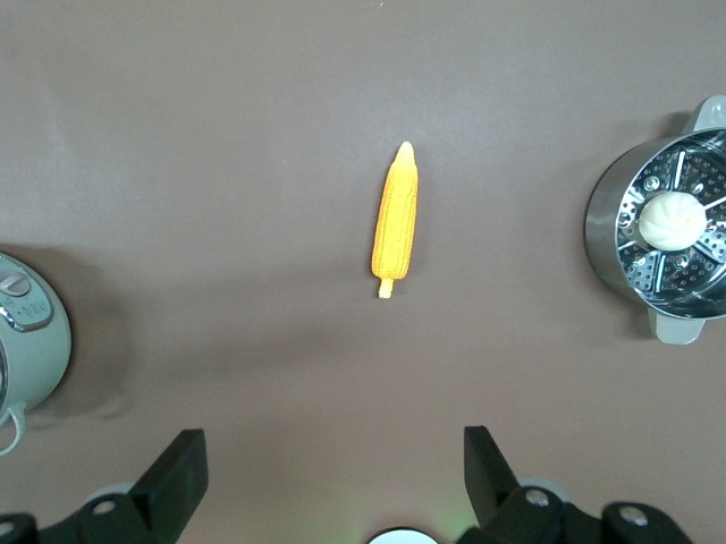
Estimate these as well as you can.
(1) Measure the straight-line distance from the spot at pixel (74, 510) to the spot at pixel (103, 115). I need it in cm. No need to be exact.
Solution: 62
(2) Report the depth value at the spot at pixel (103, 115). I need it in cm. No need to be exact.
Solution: 59
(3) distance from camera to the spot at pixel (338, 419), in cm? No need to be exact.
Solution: 67
